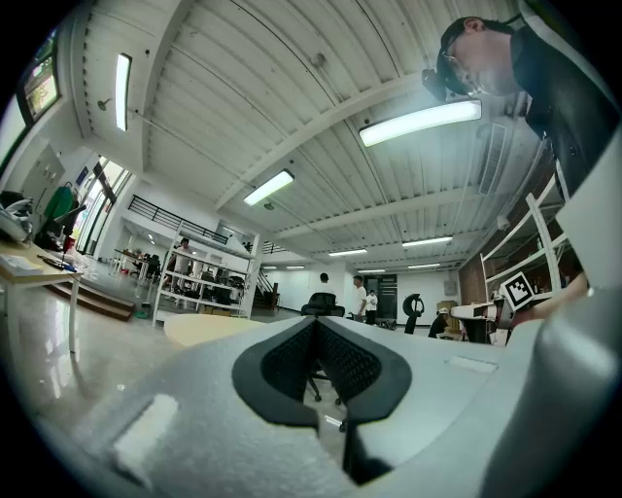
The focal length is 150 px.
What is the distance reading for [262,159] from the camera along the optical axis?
1893 mm

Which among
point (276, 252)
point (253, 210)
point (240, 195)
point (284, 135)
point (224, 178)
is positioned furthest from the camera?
point (276, 252)

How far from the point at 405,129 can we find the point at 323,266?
4965 mm

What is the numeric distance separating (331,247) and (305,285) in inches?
71.80

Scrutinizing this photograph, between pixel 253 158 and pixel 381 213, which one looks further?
pixel 381 213

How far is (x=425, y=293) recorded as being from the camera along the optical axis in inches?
191.45

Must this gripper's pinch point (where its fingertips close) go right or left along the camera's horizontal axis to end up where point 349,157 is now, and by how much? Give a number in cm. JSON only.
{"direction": "right", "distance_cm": 50.2}

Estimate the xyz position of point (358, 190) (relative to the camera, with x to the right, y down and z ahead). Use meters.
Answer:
(0.798, -0.939, 2.382)

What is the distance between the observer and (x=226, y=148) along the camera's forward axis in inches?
69.25

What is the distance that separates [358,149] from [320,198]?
122.4cm

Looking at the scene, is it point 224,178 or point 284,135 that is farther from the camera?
point 224,178

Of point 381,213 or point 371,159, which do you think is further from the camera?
point 381,213

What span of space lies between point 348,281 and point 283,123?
17.022 ft

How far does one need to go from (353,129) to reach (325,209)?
1758 millimetres

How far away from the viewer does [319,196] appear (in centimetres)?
269.9

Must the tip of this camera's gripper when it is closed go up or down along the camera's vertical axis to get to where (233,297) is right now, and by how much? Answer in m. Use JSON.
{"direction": "down", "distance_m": 1.268}

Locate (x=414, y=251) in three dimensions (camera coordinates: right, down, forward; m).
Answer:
(3.505, 0.238, 4.415)

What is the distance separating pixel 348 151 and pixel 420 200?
154.9cm

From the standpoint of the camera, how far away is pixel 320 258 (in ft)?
17.87

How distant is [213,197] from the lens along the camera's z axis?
297.2cm

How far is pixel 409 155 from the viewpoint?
1.55m

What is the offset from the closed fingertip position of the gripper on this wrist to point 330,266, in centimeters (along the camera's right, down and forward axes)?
(73.7, 78.9, 554.6)

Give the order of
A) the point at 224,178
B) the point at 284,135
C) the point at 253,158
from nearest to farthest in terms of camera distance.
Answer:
1. the point at 284,135
2. the point at 253,158
3. the point at 224,178

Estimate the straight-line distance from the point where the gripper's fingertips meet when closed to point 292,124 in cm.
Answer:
199.2

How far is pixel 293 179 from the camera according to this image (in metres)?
1.84

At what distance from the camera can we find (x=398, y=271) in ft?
18.49

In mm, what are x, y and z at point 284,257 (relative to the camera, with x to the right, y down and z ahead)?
(-1055, 489, 5524)
